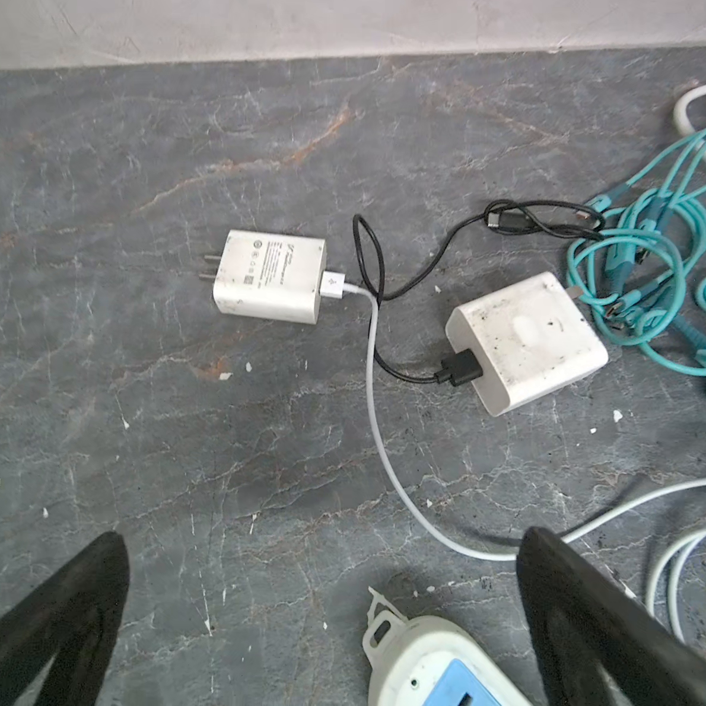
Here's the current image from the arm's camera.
breadth of the white cube charger located at x=531, y=339: 5.8 cm
depth of the white cube charger located at x=531, y=339: 19.9 cm
